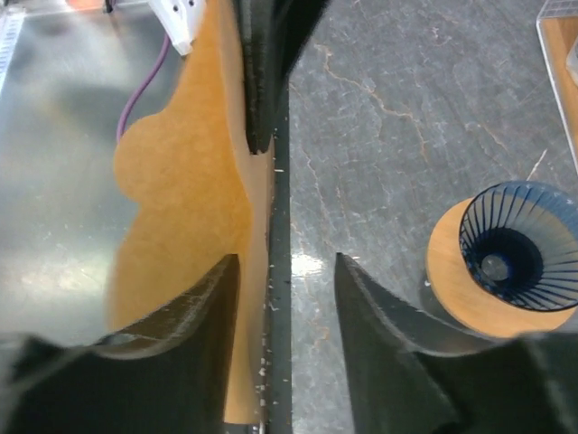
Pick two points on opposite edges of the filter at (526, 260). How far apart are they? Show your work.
Physical size ≈ 8.9 cm
Endpoints: (506, 301), (561, 192)
Size in pixels = sqrt((561 - 506)^2 + (301 - 192)^2) = 122 px
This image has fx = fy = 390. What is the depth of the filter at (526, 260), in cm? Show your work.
Distance from the camera = focal length * physical size / size in pixels = 390 * 8.9 / 122 = 28.5 cm
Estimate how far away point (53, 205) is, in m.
0.559
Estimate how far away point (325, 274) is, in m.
0.475
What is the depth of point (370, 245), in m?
0.480
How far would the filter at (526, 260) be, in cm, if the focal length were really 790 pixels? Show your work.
Distance from the camera = focal length * physical size / size in pixels = 790 * 8.9 / 122 = 57.6 cm
